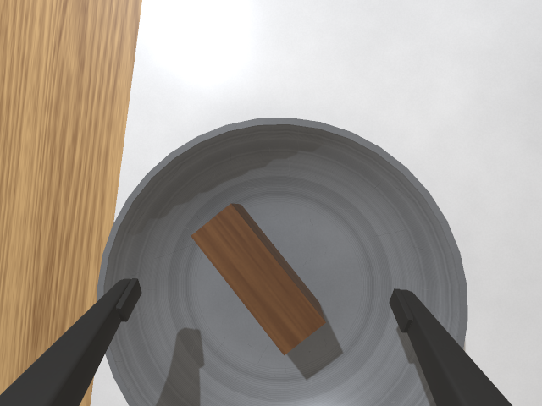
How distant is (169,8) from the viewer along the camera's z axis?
163 millimetres

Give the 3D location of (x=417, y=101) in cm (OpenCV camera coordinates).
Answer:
(7.9, -5.4, 15.4)

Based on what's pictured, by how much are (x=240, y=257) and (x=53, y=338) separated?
13.0 cm

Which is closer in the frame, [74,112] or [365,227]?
[365,227]

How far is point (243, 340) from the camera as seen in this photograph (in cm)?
15.3

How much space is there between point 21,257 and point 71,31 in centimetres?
13.5

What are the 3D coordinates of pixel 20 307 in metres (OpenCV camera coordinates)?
(-0.145, 0.061, 0.166)

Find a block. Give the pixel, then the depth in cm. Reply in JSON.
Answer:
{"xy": [260, 277], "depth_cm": 12.4}

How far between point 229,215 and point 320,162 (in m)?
0.051

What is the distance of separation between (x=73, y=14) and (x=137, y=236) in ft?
0.458

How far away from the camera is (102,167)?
164mm

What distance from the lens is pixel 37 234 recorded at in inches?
6.54

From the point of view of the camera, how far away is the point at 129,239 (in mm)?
135

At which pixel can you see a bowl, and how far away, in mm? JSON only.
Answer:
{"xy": [325, 237], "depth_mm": 151}

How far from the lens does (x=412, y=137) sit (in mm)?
154

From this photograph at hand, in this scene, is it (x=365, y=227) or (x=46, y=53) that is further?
(x=46, y=53)

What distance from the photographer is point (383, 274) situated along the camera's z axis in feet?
0.475

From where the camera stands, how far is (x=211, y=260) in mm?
126

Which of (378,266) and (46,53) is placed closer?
(378,266)
